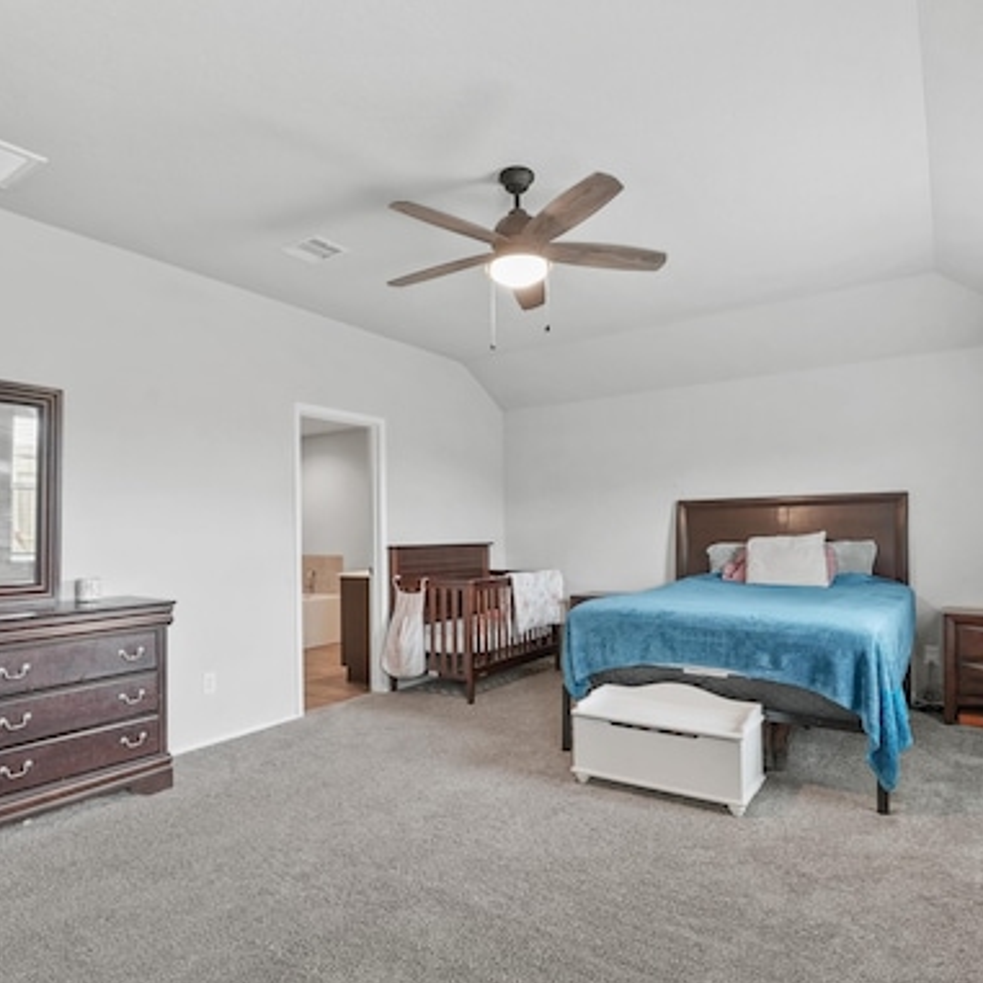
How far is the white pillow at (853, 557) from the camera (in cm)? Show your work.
Edge pixels: (830, 550), (878, 550)
Physical size ~ 33.2 cm
Apparent size = 878 - 830 = 48 px
Focal length ~ 690 px
Distance = focal length * physical size / apparent size = 690 * 33.2 / 48 = 477.3 cm
